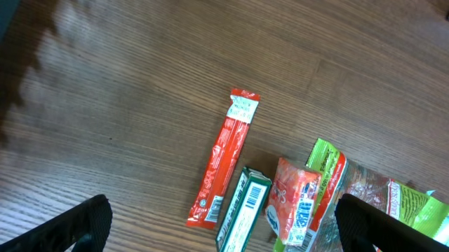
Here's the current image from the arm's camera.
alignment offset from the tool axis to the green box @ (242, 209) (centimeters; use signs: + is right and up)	[+1.7, -10.0]
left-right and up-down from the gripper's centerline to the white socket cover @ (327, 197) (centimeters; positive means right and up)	White socket cover not visible
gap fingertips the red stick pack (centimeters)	14.6
